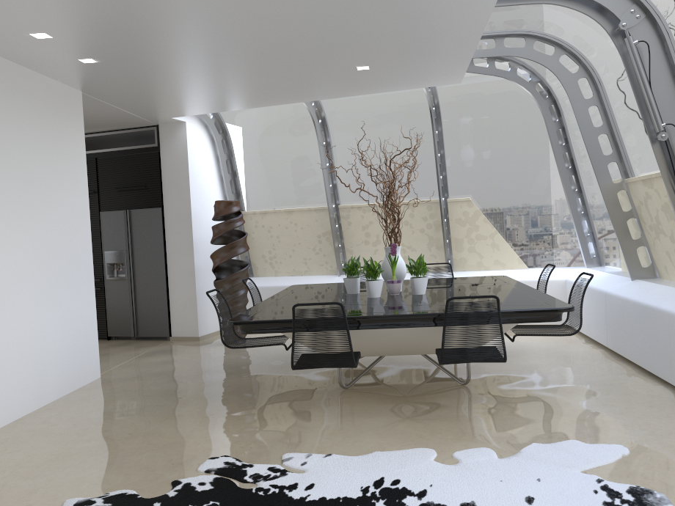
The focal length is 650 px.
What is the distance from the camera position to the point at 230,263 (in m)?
8.53

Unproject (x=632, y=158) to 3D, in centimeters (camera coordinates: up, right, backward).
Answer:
(91, 283, -620)

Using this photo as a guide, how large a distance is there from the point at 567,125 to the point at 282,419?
5.18 m

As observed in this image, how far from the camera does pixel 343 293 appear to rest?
6303 millimetres

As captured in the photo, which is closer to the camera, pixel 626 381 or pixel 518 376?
pixel 626 381

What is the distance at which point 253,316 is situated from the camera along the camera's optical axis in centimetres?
492

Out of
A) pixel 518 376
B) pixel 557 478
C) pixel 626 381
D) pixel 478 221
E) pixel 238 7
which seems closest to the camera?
pixel 557 478

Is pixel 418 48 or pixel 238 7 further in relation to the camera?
pixel 418 48

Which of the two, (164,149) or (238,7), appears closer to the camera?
(238,7)

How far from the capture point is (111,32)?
4.79 meters

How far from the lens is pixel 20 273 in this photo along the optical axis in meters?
5.40

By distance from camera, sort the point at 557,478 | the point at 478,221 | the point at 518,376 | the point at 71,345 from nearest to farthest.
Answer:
the point at 557,478
the point at 518,376
the point at 71,345
the point at 478,221

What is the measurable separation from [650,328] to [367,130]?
4.66m

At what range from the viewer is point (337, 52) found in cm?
559

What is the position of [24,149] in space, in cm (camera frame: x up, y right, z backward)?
(87, -263, -554)

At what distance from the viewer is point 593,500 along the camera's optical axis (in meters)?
3.11

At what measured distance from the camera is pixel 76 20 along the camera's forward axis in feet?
14.8

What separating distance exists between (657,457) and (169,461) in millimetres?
2882

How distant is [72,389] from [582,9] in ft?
18.0

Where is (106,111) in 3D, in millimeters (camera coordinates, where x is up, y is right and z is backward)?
(1654, -2709, -7682)

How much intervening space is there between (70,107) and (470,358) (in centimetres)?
452

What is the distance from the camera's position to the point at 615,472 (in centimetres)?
346

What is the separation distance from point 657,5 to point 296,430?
13.1 feet
